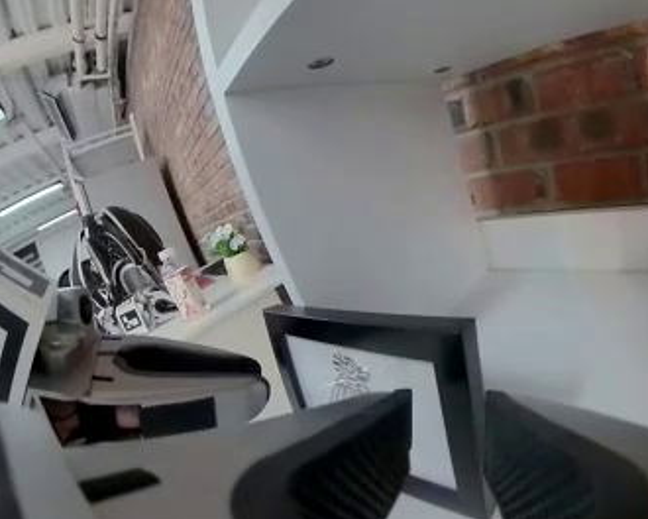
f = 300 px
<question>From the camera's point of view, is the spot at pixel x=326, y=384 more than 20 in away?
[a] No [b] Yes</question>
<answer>[a]</answer>
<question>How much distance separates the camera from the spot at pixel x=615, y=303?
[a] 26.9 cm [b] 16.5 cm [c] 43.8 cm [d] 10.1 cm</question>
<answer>[b]</answer>
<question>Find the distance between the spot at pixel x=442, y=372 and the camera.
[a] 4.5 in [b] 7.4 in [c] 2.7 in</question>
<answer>[a]</answer>
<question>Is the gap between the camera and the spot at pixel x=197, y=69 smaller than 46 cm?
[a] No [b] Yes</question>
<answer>[a]</answer>
